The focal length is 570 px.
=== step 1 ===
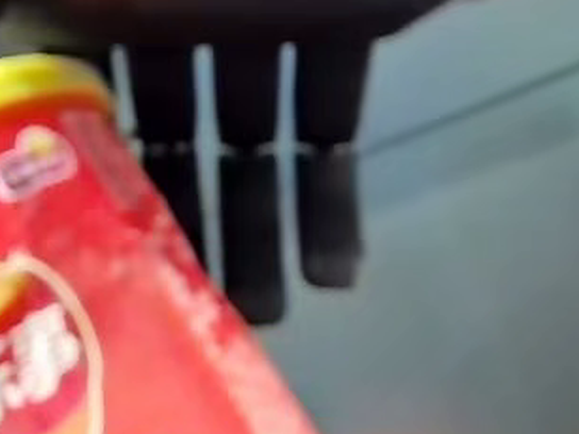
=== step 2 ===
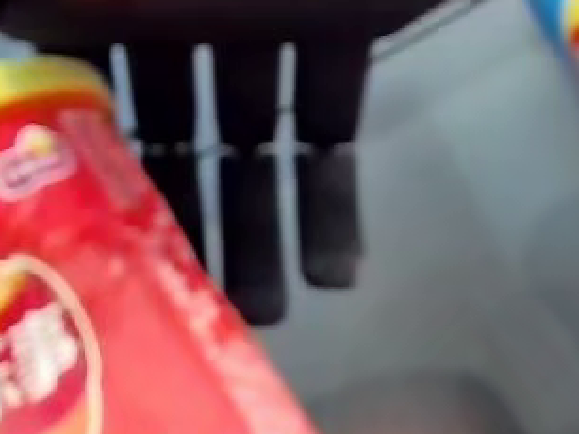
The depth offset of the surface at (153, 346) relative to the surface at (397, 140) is -20.4 cm.
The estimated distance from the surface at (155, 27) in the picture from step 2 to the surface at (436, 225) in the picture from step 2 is 22.6 cm.
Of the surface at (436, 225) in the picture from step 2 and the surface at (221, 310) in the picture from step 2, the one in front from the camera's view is the surface at (221, 310) in the picture from step 2.
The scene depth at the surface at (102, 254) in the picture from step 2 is 7.9 cm.
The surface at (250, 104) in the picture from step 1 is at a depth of 10.9 cm.
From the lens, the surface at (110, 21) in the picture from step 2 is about 7.1 cm away.
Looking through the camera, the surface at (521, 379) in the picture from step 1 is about 32.7 cm away.
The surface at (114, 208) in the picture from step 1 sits 8.4 cm from the camera.
